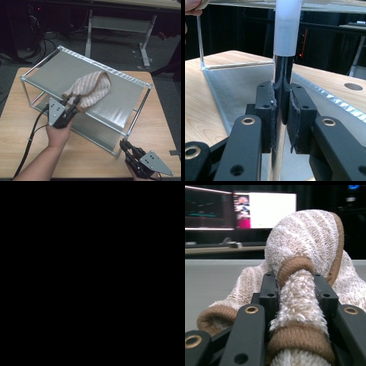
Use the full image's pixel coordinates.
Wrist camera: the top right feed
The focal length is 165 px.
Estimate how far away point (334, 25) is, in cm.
142.8
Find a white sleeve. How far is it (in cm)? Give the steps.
Location: (287, 28)
Endpoints: (275, 27), (298, 28)
Apparent size = sqrt((298 - 275)**2 + (28 - 27)**2) = 23 px
Real size ~ 1.2 cm
Depth = focal length * real size / apparent size = 165 * 1.2 / 23 = 8.6 cm
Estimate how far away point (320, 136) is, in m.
0.067
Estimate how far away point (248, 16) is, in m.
1.528
